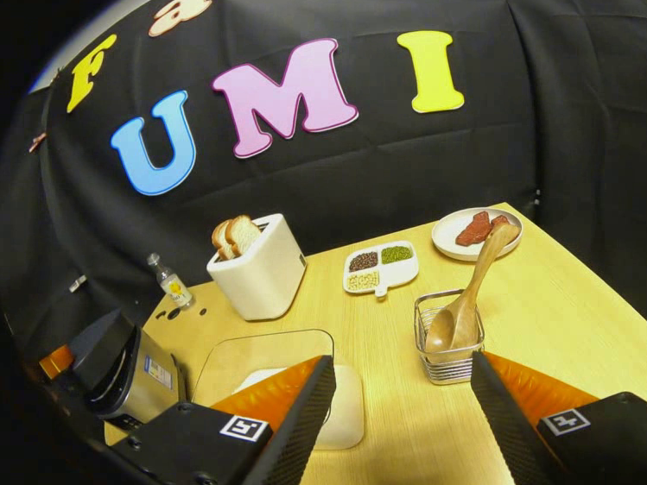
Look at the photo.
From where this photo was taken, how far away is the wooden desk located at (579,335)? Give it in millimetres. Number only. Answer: 236
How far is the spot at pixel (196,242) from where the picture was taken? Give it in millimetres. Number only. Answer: 866
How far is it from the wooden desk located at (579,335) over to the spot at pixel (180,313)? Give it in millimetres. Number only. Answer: 946
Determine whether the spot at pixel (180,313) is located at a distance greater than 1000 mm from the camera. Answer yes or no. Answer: No
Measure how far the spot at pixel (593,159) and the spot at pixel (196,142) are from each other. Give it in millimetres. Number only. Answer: 1194
